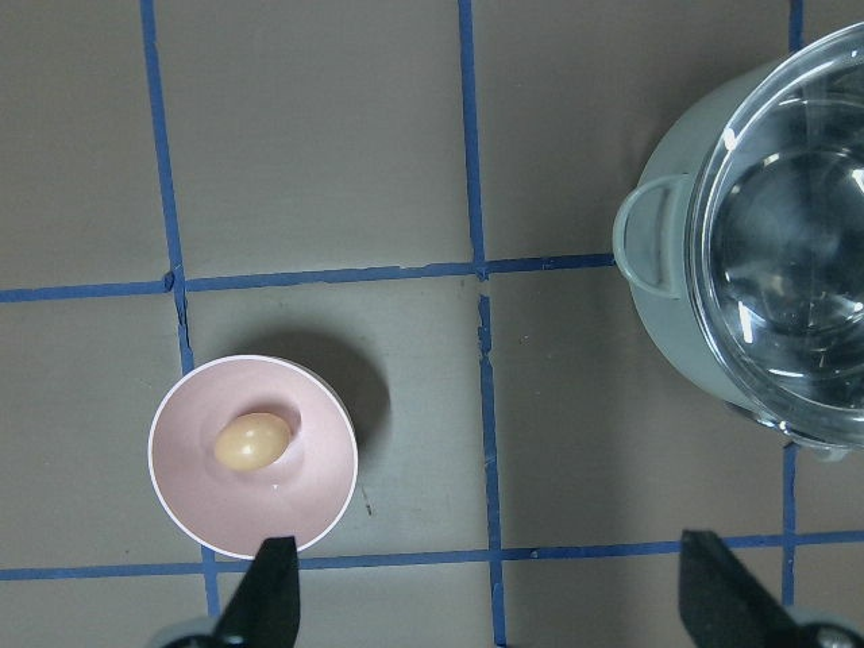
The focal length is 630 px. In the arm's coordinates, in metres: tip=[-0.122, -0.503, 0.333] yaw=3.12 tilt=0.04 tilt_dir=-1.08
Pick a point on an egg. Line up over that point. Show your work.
Egg: pixel (253, 440)
Spot straight below the gripper: (462, 364)
Gap right in the image ≈ -0.158 m
Gap up in the image ≈ -0.050 m
Image right, in the arm's axes = (cos(yaw), sin(yaw)) = (cos(3.12), sin(3.12)) = (-1.000, 0.022)
Image up, in the arm's axes = (-sin(yaw), cos(yaw)) = (-0.022, -1.000)
Move = gap right × image right + gap up × image up = -0.158 × (-1.000, 0.022) + (-0.050) × (-0.022, -1.000) = (0.159, 0.047) m
New position = tip + move = (-0.122, -0.503) + (0.159, 0.047) = (0.037, -0.456) m
Distance to move = √(0.159² + 0.047²) = 0.166 m
Already lined up (within 0.02 m)? 0.166 ≥ 0.02, so no
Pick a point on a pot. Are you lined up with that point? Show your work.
Pot: pixel (667, 309)
Spot straight below the gripper: (462, 364)
Gap right in the image ≈ 0.129 m
Gap up in the image ≈ 0.047 m
Image right, in the arm's axes = (cos(yaw), sin(yaw)) = (cos(3.12), sin(3.12)) = (-1.000, 0.022)
Image up, in the arm's axes = (-sin(yaw), cos(yaw)) = (-0.022, -1.000)
Move = gap right × image right + gap up × image up = 0.129 × (-1.000, 0.022) + 0.047 × (-0.022, -1.000) = (-0.130, -0.044) m
New position = tip + move = (-0.122, -0.503) + (-0.130, -0.044) = (-0.252, -0.547) m
Distance to move = √((-0.130)² + (-0.044)²) = 0.137 m
Lined up (within 0.02 m)? 0.137 ≥ 0.02, so no
